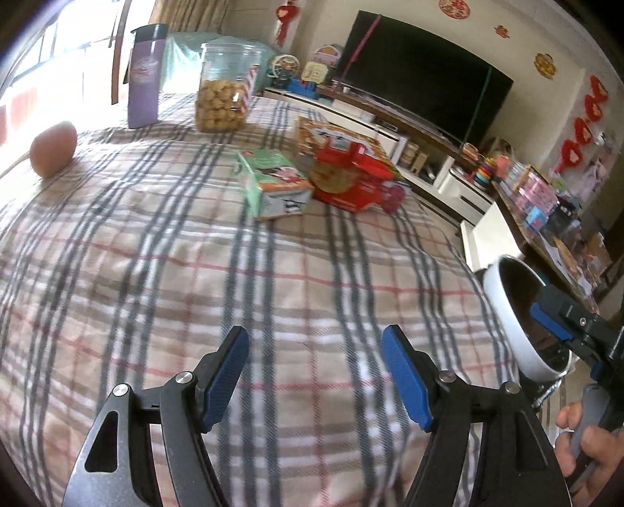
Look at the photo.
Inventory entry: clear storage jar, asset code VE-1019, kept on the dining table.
Input: distance camera the plaid cloth at pixel (194, 273)
Report lengths in meters. No need to be exact.
Output: 0.15 meters.
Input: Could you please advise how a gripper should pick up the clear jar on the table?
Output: Grip it gently around its sides and keep it upright so that the contents do not spill.
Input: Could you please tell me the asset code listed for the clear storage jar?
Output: The asset code listed for the clear storage jar is VE-1019.
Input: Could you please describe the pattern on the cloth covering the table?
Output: Plaid with dark and red lines
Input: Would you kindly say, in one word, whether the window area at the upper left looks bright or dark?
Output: Bright
